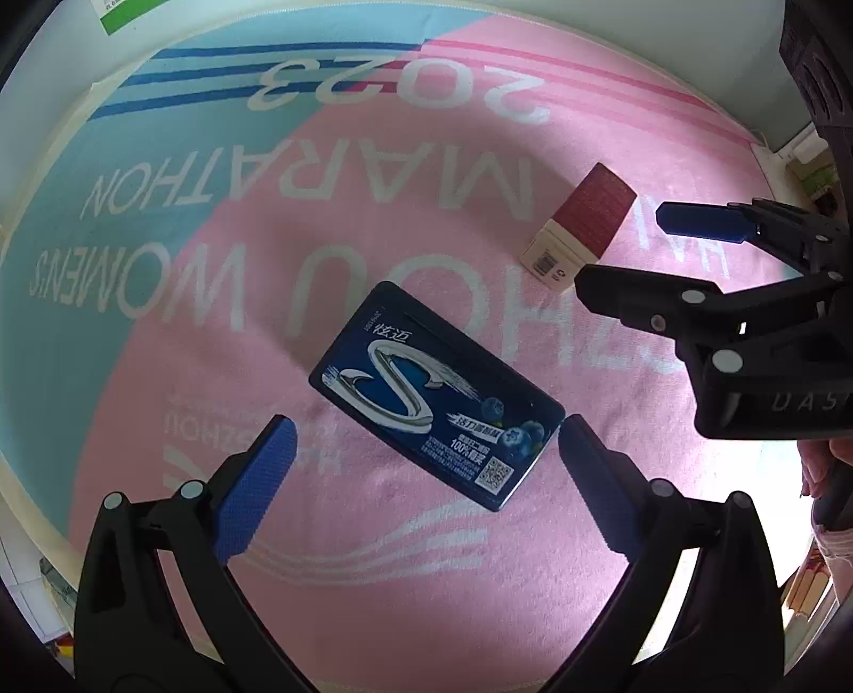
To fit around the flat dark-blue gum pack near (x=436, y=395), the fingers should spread 0.050 meters.
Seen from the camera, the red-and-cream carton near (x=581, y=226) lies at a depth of 0.129 meters.
